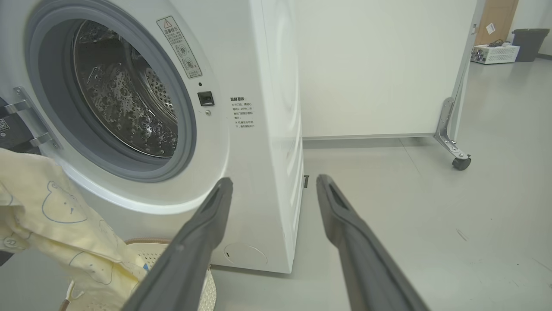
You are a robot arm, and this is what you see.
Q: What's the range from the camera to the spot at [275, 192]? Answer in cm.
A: around 37.7 cm
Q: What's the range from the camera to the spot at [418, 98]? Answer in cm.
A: around 83.6 cm
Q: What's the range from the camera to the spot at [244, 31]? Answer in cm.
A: around 25.3 cm
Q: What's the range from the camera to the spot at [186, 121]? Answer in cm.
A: around 35.3 cm
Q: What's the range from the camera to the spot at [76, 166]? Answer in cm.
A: around 46.9 cm
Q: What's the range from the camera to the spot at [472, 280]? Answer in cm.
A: around 48.2 cm
